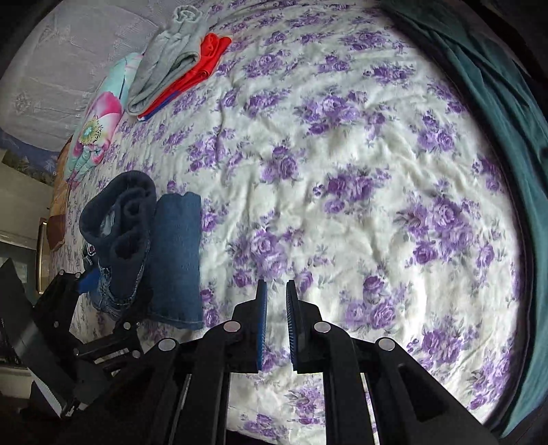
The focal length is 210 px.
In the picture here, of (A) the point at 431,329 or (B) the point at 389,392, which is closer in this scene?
(B) the point at 389,392

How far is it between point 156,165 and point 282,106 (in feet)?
0.72

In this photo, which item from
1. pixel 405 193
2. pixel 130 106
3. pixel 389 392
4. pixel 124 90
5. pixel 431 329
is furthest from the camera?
pixel 124 90

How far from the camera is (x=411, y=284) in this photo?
0.429 ft

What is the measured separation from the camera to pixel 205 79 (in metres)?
0.29

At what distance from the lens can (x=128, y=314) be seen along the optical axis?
0.504 feet

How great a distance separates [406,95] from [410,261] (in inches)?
6.68

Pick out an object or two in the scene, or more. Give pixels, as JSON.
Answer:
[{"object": "rolled floral quilt", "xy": [96, 130]}, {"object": "dark teal cloth", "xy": [496, 103]}]

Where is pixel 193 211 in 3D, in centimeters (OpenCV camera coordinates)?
(-8.9, -2.4, 21.7)

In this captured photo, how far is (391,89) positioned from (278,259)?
0.705 ft

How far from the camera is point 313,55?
0.21m

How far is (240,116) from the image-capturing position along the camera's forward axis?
0.24m

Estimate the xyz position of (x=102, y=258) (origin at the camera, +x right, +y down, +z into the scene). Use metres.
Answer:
(-0.179, 0.026, 0.163)

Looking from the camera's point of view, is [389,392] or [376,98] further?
[376,98]

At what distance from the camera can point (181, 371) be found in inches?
2.37

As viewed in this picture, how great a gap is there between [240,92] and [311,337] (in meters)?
0.30

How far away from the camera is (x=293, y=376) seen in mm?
148

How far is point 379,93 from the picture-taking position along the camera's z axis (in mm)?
167
